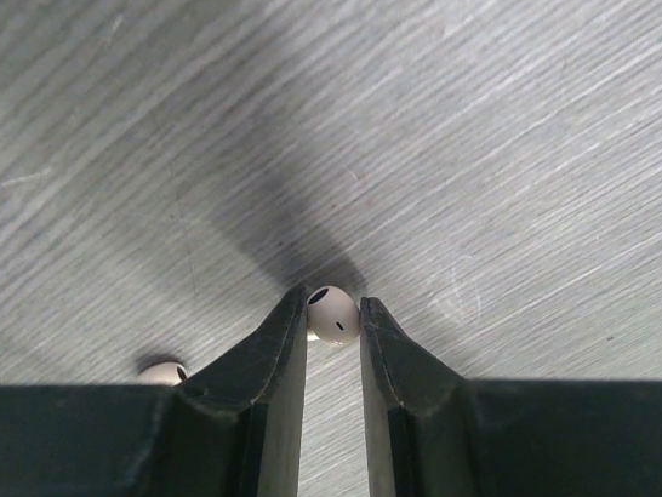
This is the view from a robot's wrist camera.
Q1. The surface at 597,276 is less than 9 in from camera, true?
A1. Yep.

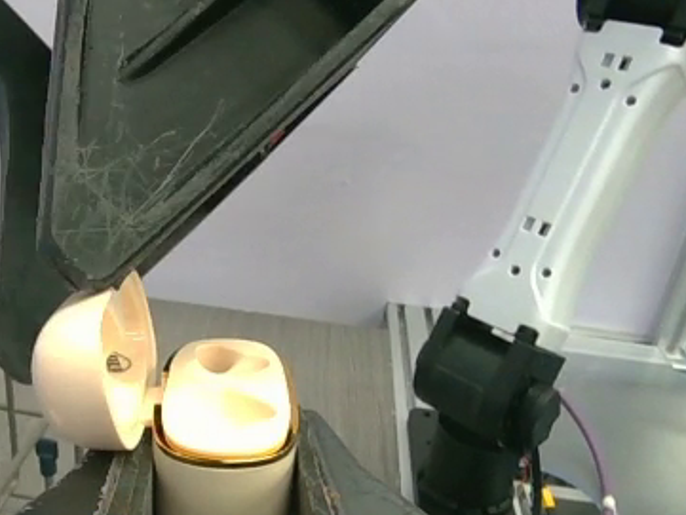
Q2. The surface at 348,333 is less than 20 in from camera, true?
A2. Nope.

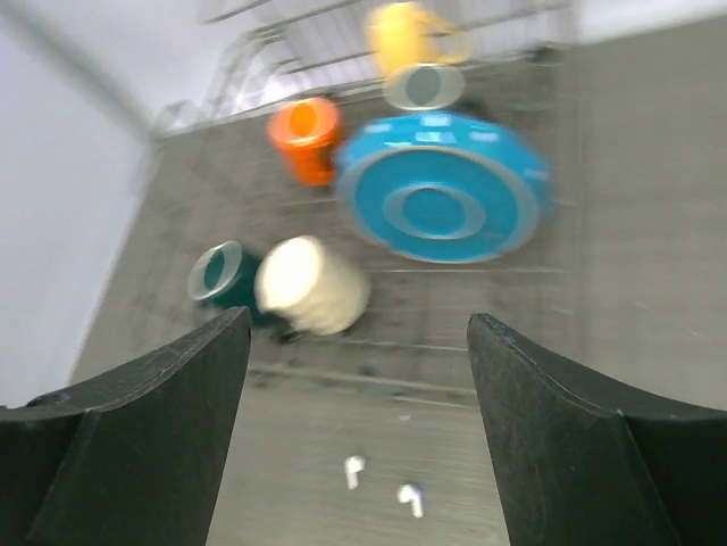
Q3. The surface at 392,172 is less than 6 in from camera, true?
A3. Nope.

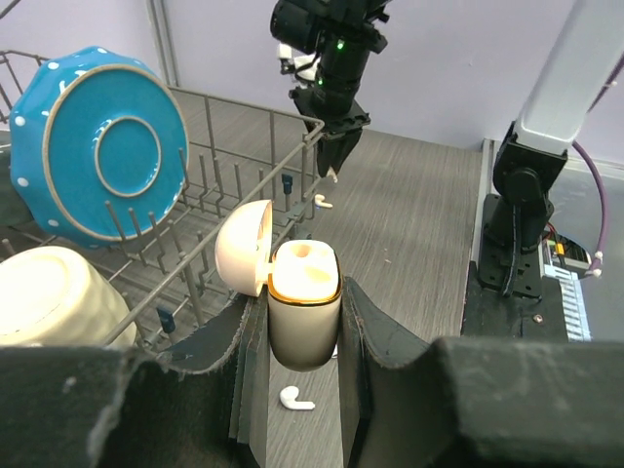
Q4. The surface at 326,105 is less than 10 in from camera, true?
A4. Nope.

